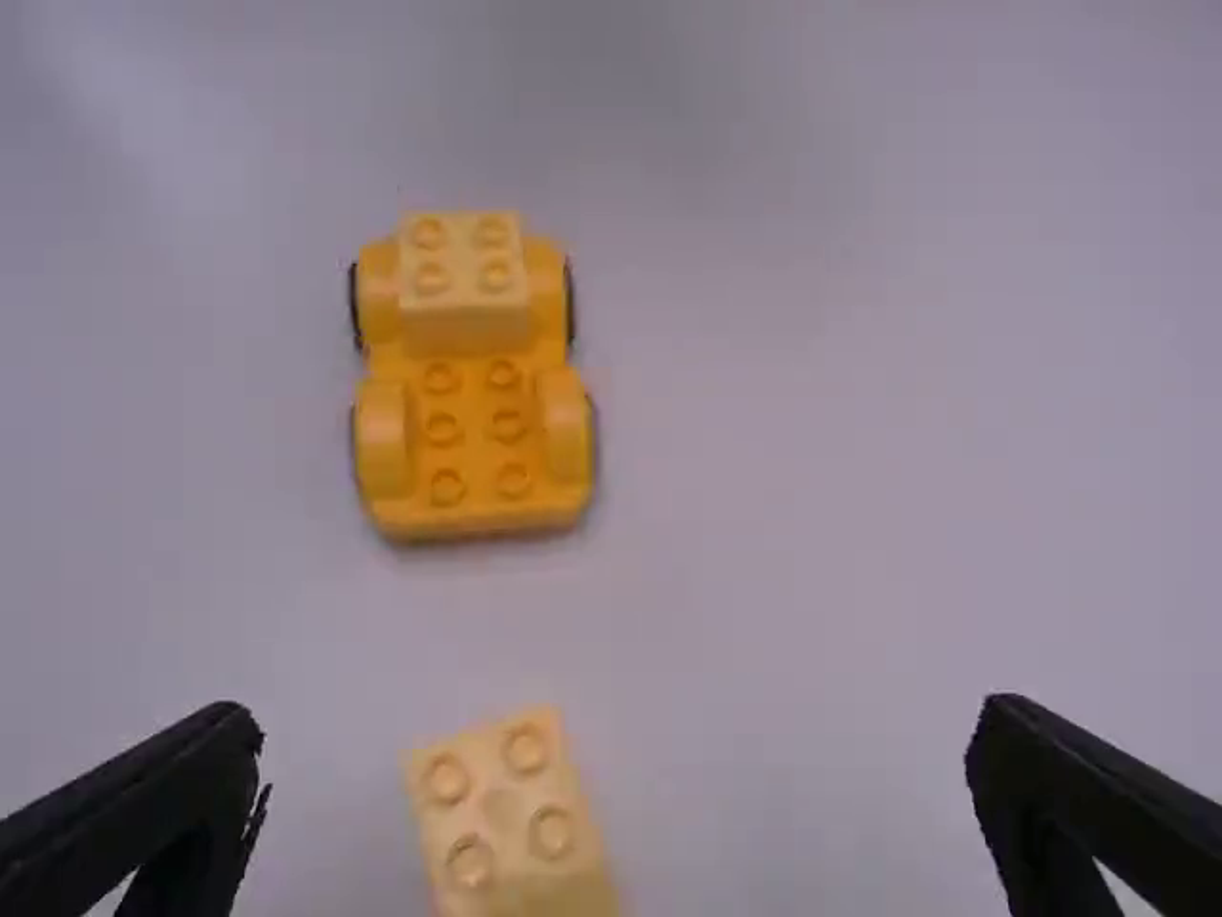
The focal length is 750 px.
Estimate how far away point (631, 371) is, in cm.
23.3
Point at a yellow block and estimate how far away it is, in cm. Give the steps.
Location: (510, 841)
Endpoints: (425, 853), (589, 808)
Size in pixels = sqrt((589 - 425)**2 + (853 - 808)**2) = 170 px
Actual size ~ 3.3 cm
Distance = focal length * actual size / size in pixels = 750 * 3.3 / 170 = 14.6 cm
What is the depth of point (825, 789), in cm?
17.6
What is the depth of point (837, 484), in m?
0.221
